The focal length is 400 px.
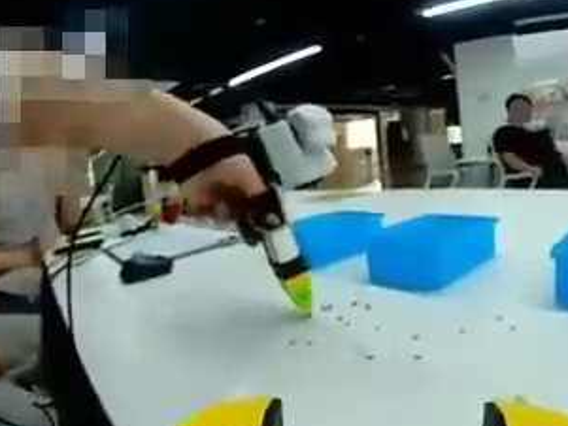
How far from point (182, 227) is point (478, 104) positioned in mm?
4313

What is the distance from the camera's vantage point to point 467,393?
0.735 feet

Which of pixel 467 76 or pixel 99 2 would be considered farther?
pixel 467 76

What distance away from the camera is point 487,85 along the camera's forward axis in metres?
4.182

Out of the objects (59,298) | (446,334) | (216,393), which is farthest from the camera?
(59,298)

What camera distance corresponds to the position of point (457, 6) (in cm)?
330.5

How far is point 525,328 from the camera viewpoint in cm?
28.4

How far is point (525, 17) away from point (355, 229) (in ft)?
15.690

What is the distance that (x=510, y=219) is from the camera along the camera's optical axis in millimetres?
695

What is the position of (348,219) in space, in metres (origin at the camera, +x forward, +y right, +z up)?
(0.710, 0.115, -0.012)

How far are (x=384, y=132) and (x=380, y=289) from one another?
4.360 m

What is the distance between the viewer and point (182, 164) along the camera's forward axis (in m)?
0.350

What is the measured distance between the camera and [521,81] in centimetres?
347.5

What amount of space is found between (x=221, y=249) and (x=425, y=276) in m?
0.471

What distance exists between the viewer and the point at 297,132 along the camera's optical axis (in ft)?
1.209

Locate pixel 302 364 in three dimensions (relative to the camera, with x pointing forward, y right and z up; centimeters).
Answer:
(30.6, 1.1, -12.2)

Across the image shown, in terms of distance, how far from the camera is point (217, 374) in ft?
1.020

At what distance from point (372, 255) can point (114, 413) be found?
0.343 m

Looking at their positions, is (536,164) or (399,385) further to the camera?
(536,164)

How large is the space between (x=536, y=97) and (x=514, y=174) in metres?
1.592

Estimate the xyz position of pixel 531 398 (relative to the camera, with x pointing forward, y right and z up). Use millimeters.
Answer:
(197, 150, -121)

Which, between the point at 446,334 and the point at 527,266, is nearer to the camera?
the point at 446,334

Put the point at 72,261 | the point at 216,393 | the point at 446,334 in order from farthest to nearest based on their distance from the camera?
1. the point at 72,261
2. the point at 446,334
3. the point at 216,393
